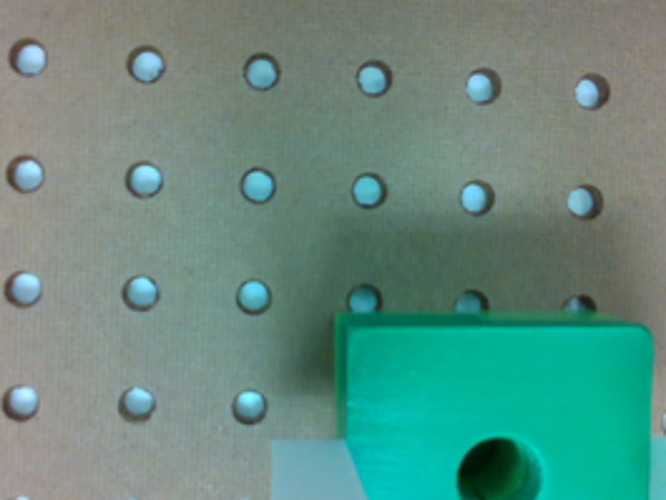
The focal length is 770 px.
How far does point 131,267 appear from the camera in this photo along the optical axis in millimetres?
173

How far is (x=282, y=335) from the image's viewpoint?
176 millimetres

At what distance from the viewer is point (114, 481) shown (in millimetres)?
174

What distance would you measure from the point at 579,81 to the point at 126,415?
129 mm

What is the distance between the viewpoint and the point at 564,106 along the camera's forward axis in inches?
7.08

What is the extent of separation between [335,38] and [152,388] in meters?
0.089

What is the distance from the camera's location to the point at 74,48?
6.73 inches

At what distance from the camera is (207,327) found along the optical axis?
0.175m

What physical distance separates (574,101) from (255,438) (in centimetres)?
10.7

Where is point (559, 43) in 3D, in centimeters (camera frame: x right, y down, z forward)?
(5.2, -4.7, 17.9)

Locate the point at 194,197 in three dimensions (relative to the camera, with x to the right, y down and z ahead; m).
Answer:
(-0.031, -0.012, 0.174)

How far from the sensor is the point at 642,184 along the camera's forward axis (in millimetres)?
182

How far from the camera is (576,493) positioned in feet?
0.483

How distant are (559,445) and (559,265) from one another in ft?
0.161

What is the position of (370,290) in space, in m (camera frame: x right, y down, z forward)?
(0.009, 0.009, 0.180)

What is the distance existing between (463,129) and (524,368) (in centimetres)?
6.0

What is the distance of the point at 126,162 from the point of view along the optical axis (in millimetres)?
173

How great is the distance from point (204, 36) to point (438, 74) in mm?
53
